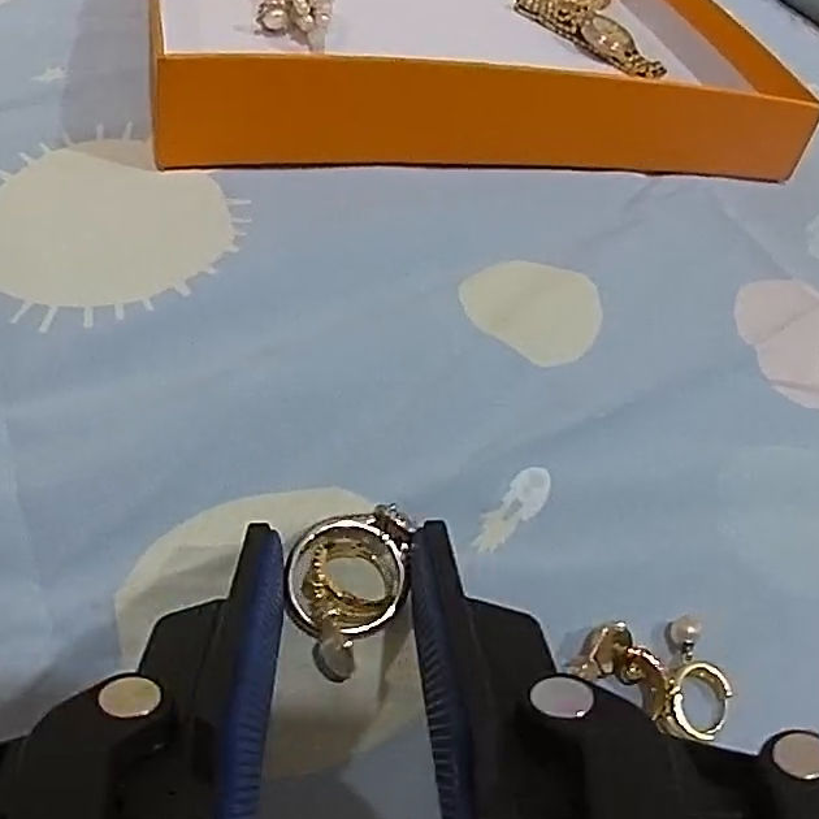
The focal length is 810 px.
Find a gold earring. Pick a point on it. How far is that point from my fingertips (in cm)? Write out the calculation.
Where the fingertips would meet: at (340, 546), depth ~ 13.1 cm
Gold earring: at (345, 599), depth ~ 12.8 cm
Ahead = object depth - fingertip depth = 12.8 - 13.1 = -0.3 cm
Right of the fingertips ~ 0.1 cm
Down from the fingertips ~ 0.9 cm
Straight-line distance = sqrt(ahead**2 + right**2 + down**2) = sqrt((-0.3)**2 + 0.1**2 + 0.9**2) = 1.0 cm
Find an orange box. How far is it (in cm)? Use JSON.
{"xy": [475, 131], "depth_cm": 20.3}
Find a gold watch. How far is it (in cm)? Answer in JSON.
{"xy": [603, 39], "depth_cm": 27.3}
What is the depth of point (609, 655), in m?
0.12
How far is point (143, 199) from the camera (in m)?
0.19
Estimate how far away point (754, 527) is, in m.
0.15
